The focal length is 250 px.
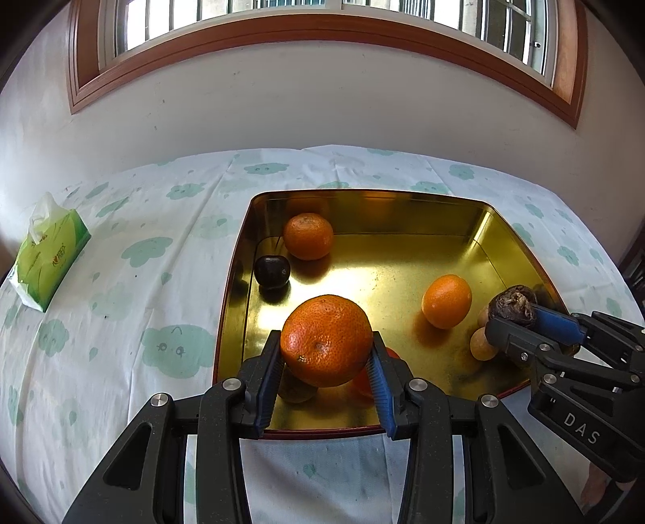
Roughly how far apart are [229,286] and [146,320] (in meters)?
0.10

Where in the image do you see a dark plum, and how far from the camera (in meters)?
(272, 271), 0.176 meters

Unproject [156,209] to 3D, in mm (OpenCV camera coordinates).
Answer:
(-224, -85, 270)

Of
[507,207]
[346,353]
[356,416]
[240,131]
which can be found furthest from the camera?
[240,131]

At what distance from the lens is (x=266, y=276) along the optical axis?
0.577 feet

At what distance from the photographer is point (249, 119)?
457mm

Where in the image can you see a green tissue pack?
[50, 258]

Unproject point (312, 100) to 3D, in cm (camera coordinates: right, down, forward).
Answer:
(-2.5, -36.7, 43.6)

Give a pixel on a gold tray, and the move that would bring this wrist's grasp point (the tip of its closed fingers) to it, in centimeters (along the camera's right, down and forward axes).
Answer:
(403, 210), offset (7.6, -9.5, 9.2)

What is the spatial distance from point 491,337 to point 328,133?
515 mm

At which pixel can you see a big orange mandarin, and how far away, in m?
[326,339], 0.096 m

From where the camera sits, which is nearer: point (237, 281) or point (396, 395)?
point (396, 395)

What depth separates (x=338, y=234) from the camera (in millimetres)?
237

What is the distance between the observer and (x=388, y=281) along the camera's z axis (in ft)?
0.66

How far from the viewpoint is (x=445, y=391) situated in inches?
5.38

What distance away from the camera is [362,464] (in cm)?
10.7

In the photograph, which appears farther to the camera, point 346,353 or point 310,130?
point 310,130

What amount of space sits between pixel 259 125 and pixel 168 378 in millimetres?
525

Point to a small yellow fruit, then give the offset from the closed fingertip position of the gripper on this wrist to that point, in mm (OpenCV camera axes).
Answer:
[481,345], offset (107, 14, 8)

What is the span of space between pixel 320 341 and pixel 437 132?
59.0cm

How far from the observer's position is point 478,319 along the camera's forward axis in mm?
169

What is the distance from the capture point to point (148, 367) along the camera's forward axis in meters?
0.13
